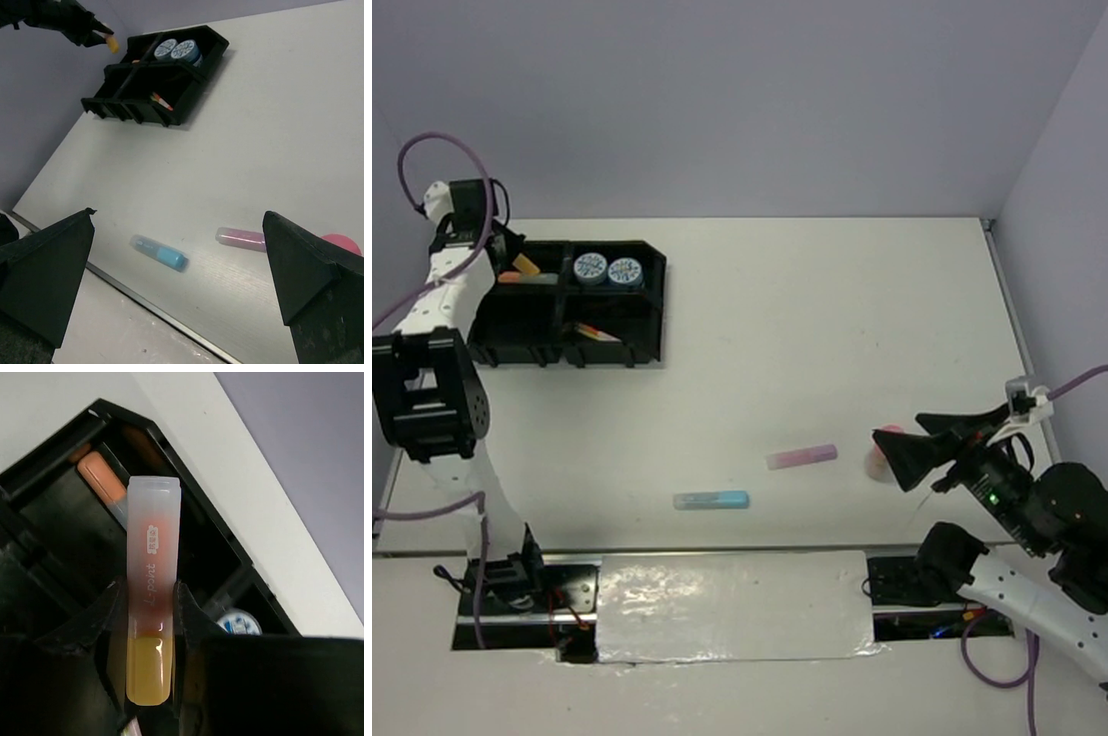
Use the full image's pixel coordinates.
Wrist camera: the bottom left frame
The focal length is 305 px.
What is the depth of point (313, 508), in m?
0.36
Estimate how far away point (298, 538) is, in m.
0.39
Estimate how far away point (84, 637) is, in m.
0.08
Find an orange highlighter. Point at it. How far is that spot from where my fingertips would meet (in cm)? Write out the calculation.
Where the fingertips would meet: pixel (151, 587), depth ≈ 14.9 cm
Orange highlighter: pixel (153, 542), depth ≈ 13.9 cm
Ahead = object depth - fingertip depth = 13.9 - 14.9 = -1.0 cm
Right of the fingertips ≈ 0.1 cm
Down from the fingertips ≈ -2.1 cm
Straight-line distance = √(ahead² + right² + down²) = √((-1.0)² + 0.1² + (-2.1)²) = 2.3 cm
